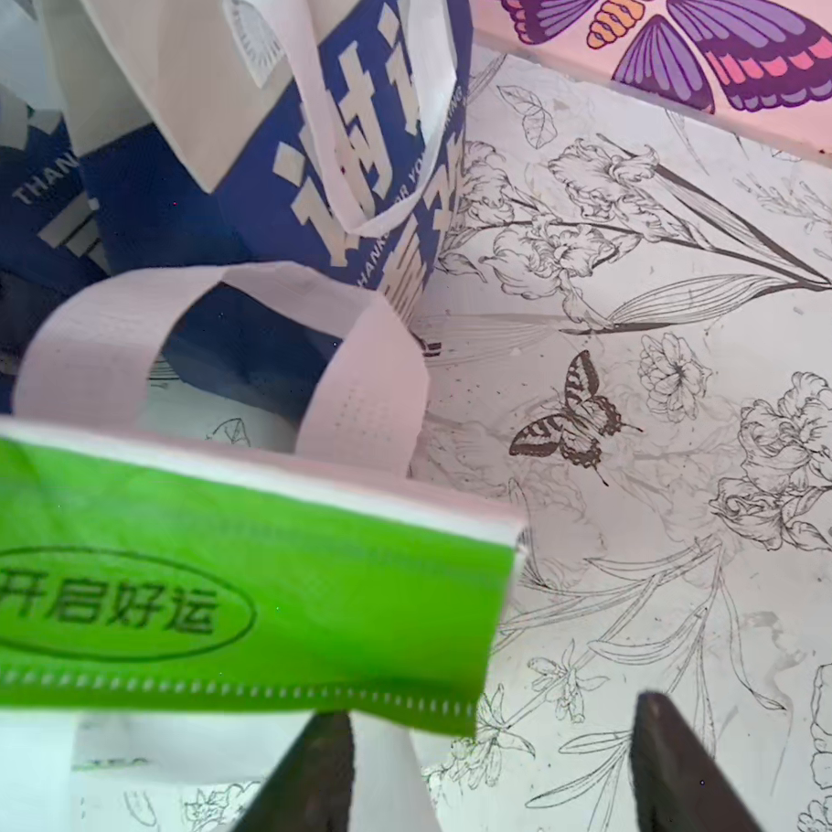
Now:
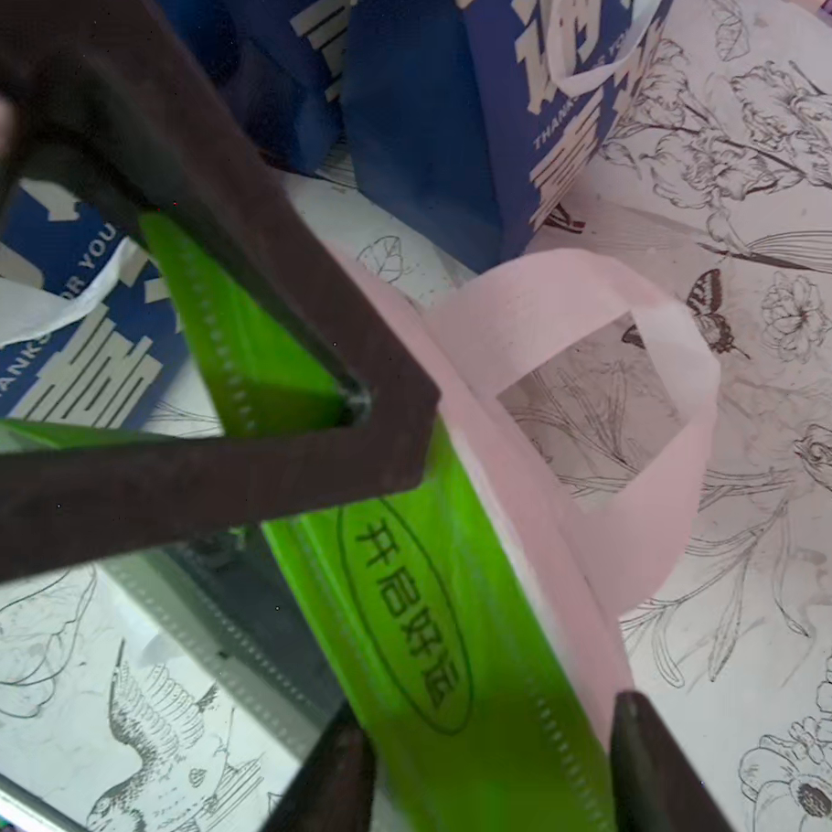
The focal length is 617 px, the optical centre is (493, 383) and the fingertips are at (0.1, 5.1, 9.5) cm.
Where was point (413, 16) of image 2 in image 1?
[168, 206]
